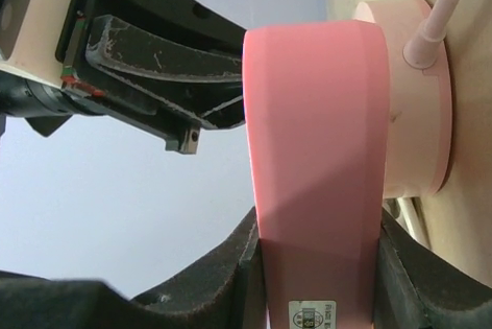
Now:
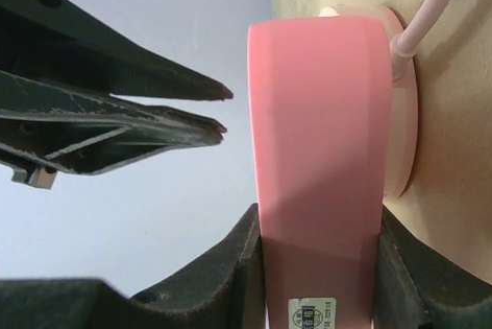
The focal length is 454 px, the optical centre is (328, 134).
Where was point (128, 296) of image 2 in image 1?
on the gripper
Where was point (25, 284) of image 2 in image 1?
on the gripper
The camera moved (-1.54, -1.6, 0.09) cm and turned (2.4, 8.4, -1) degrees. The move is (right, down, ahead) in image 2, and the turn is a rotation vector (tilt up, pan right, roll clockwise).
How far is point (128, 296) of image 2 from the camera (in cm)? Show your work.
Match in image 1: it moves with the camera, so can't triangulate
Depth ≈ 3.3 cm
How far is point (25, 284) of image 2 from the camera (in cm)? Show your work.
Match in image 1: it moves with the camera, so can't triangulate
Depth ≈ 3.4 cm
